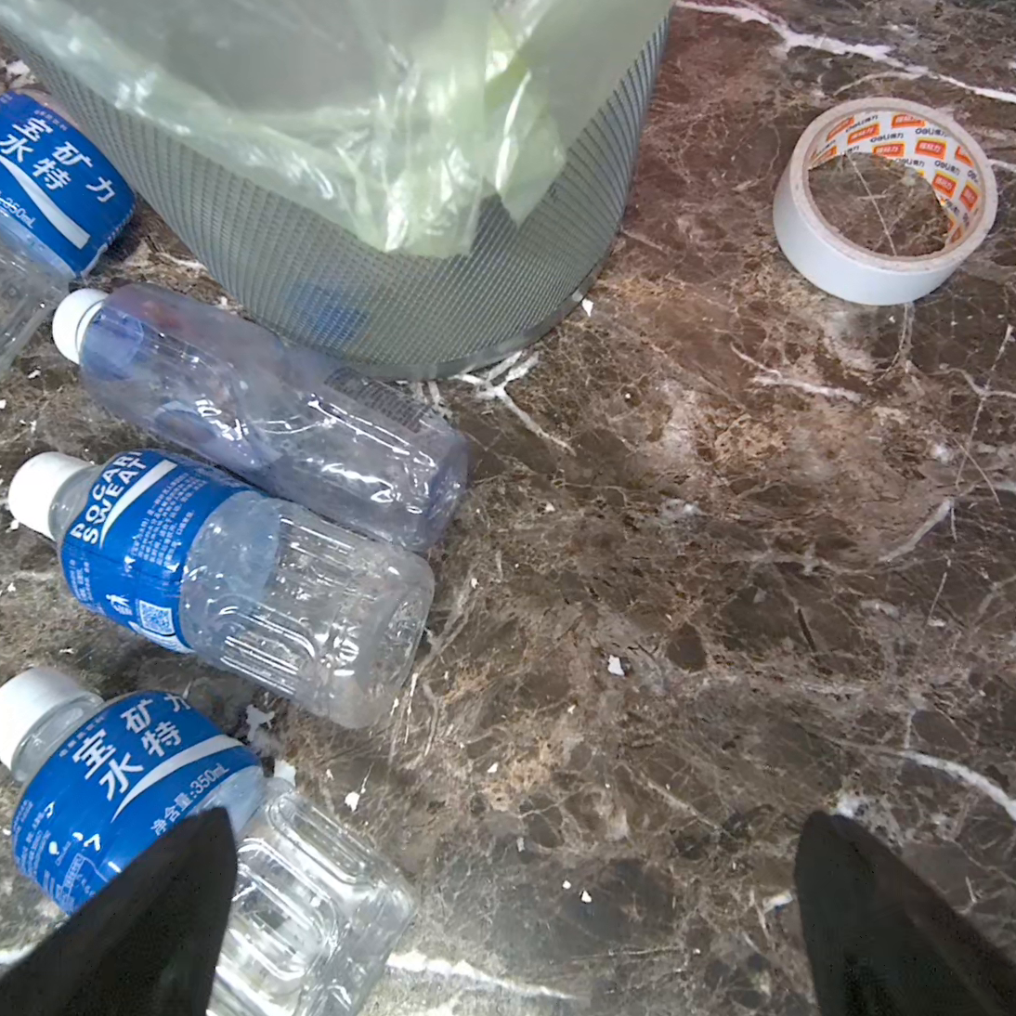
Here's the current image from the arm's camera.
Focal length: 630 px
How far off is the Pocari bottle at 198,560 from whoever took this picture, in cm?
~21.1 cm
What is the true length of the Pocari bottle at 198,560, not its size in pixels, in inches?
~6.5 in
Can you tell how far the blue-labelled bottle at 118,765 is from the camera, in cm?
~19.5 cm
